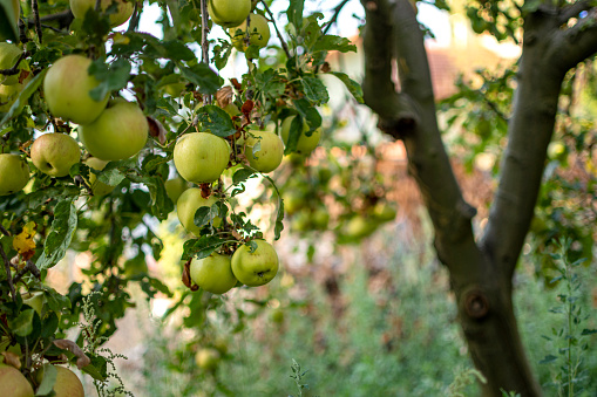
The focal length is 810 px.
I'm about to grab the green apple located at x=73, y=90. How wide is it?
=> Approx. 2.6 inches.
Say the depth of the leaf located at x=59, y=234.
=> Approx. 35.7 inches.
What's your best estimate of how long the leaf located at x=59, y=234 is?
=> Approx. 3.3 inches.
